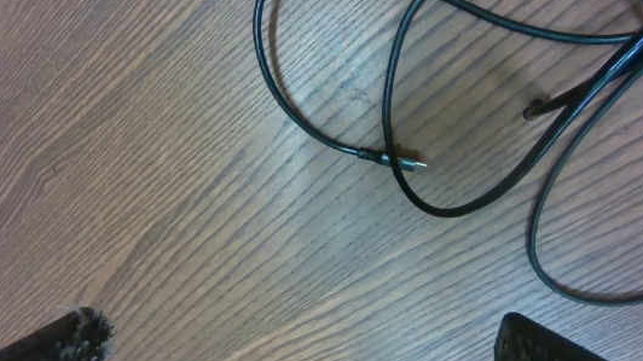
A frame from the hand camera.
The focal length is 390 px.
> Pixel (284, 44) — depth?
Approximately 24.9cm
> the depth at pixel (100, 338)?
Approximately 8.5cm
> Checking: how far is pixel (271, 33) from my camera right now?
Approximately 24.8cm
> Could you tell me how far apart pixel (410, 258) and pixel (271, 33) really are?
Approximately 17.5cm
